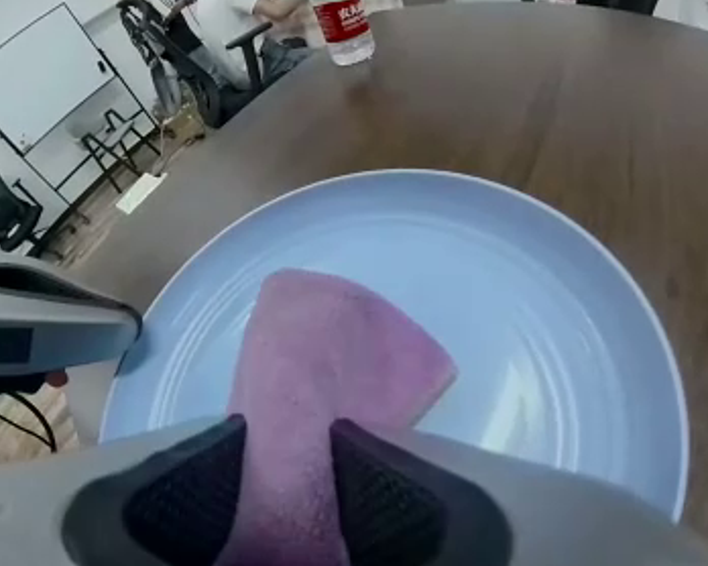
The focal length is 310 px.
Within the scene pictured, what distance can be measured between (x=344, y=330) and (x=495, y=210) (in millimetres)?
99

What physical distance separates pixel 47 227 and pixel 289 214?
11.623ft

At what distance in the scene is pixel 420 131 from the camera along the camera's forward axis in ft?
0.82

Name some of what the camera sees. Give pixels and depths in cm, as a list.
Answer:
- pale blue plate (544, 286): 13.9 cm
- cloth (326, 363): 11.1 cm

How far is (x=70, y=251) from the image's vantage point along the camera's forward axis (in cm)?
197.4

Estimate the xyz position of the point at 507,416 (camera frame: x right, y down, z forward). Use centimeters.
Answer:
(6.5, 5.4, 12.1)

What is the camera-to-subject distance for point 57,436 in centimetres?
98.8

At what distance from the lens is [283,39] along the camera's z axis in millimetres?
1644

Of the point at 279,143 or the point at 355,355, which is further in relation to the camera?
the point at 279,143

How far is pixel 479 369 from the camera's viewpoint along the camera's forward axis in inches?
5.31

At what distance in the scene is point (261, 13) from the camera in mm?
1207

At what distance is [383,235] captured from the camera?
0.18 m

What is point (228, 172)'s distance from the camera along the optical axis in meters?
0.30

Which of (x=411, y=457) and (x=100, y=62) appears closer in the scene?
(x=411, y=457)

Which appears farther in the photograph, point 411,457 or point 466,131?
point 466,131

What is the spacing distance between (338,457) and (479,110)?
0.28m

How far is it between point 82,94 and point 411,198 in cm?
356.4

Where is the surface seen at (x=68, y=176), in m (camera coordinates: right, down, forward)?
(-2.740, -1.051, 2.070)
